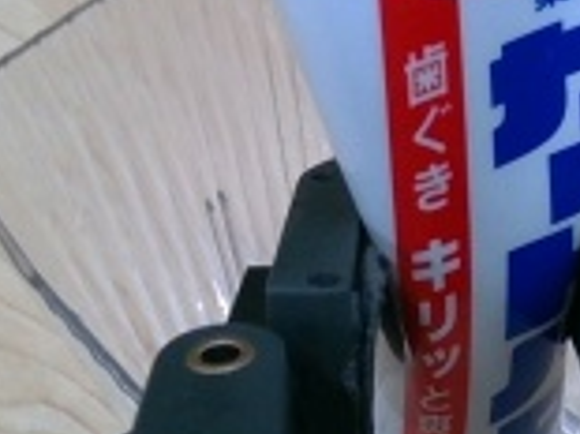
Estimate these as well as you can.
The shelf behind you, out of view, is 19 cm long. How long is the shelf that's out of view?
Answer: The shelf is 19 cm long.
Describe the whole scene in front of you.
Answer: Black gripper parts, one with a brass-coloured ring around a hole, fill the lower middle of the view. To their right is a white package with a red stripe, white Japanese lettering and large blue characters. Behind them is a pale wood-grain surface with dark lines across it.
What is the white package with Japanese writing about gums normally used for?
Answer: Brushing teeth.
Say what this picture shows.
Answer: A close view from my wrist camera shows black gripper parts beside a white tube-like package with a red stripe and Japanese text, above a pale wood-grain surface.
Would you say point [447, 72] is behind point [76, 394], depth-wise, from the camera's view? Reply YES or NO.
Answer: NO
